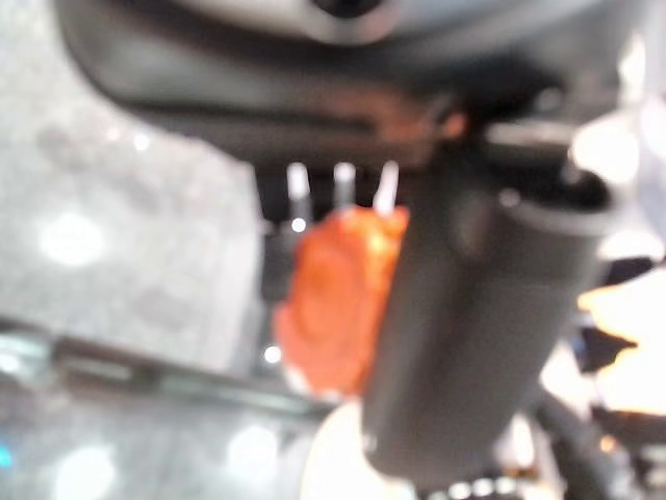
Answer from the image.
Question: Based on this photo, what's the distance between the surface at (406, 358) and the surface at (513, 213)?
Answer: The distance is about 3.7 cm.

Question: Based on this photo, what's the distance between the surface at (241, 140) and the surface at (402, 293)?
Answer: The distance is about 4.4 cm.

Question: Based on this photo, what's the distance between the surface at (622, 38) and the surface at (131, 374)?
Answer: The distance is about 29.5 cm.

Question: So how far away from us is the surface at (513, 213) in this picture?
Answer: 4.6 cm from the camera.

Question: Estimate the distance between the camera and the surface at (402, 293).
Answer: Looks like 6.6 cm.

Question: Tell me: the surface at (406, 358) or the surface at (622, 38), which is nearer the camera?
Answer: It's the surface at (622, 38).

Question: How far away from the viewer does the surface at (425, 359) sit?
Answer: It's roughly 6.4 cm from the lens.

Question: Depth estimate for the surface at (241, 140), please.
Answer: The surface at (241, 140) sits about 6.1 cm away.

